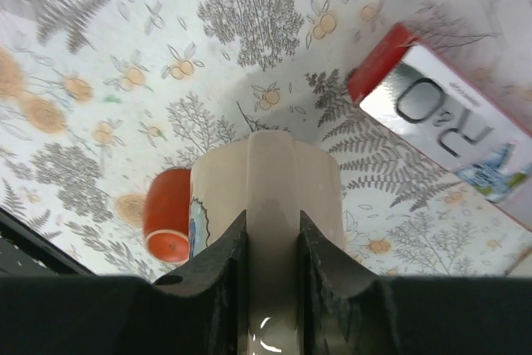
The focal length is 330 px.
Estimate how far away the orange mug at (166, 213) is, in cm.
25.7
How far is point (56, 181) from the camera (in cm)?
28.2
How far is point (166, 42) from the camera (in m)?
0.212
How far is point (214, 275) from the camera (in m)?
0.074
